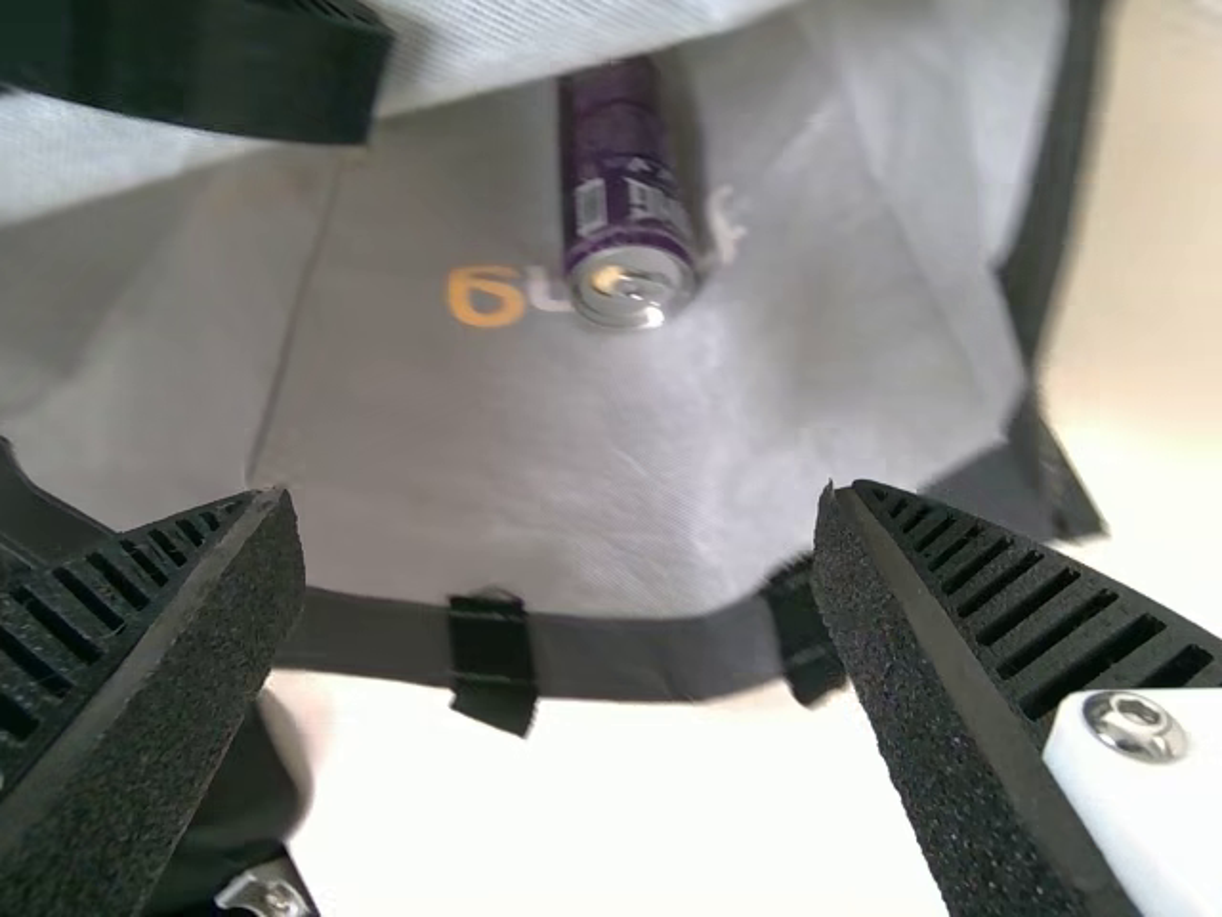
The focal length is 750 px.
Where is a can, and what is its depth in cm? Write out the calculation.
Position in the image: (631, 268)
Opposite edges: (563, 200), (678, 189)
Size in the image = √((678 - 563)² + (200 - 189)²) = 116 px
Actual size ≈ 5.2 cm
Distance = focal length · actual size / size in the image = 750 · 5.2 / 116 = 33.6 cm
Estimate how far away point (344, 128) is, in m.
0.139
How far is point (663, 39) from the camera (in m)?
0.155
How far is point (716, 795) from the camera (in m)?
0.322
